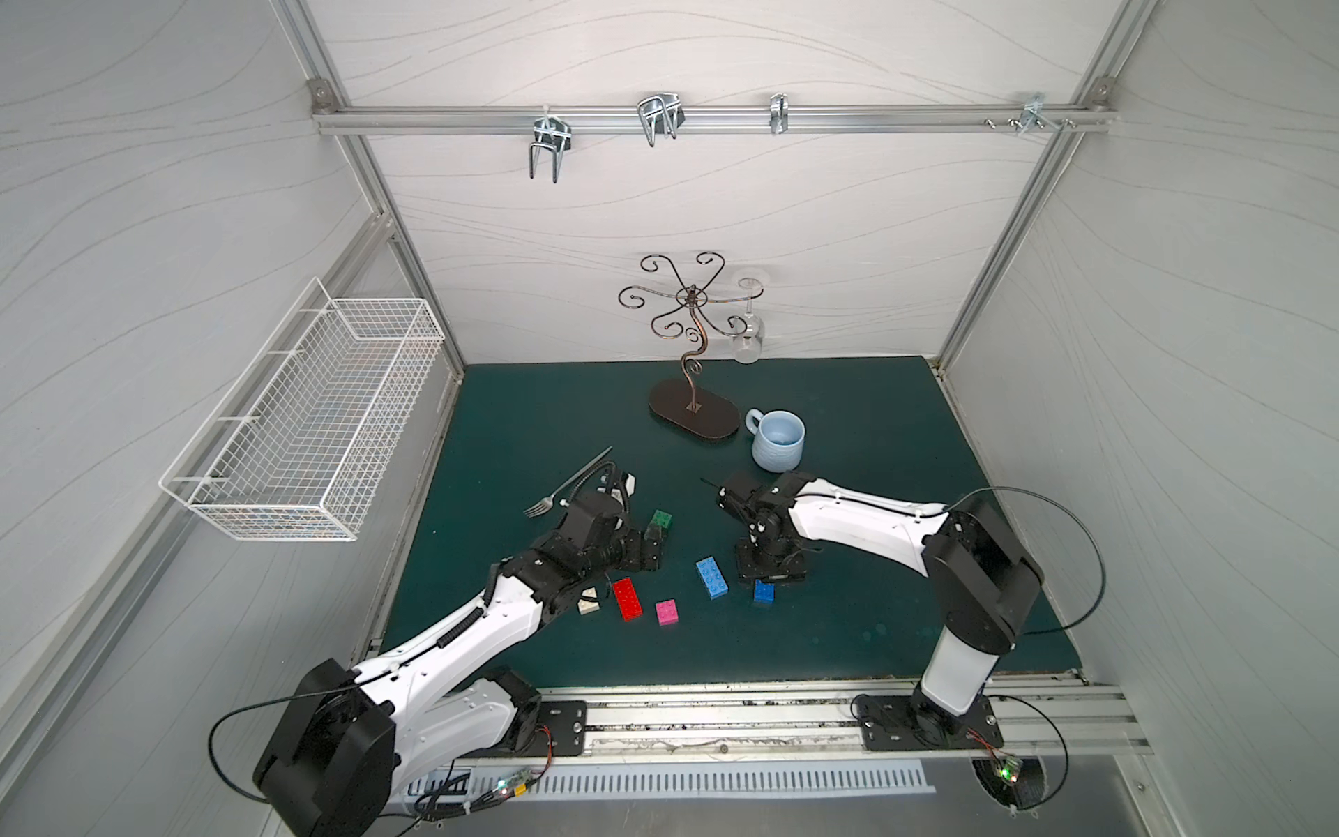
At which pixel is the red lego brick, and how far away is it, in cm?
(631, 608), 85.1 cm
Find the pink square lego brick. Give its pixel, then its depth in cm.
(667, 611), 85.0 cm
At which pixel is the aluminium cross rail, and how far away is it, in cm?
(636, 118), 68.5 cm
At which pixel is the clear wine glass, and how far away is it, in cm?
(747, 337), 100.5 cm
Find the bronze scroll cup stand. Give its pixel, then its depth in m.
(685, 409), 1.130 m
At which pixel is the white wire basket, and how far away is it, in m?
(293, 448), 0.688 m
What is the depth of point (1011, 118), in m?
0.806
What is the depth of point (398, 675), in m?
0.445
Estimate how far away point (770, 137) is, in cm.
81.9
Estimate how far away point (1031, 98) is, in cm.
77.5
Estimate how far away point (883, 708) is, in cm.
77.0
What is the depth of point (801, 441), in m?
0.998
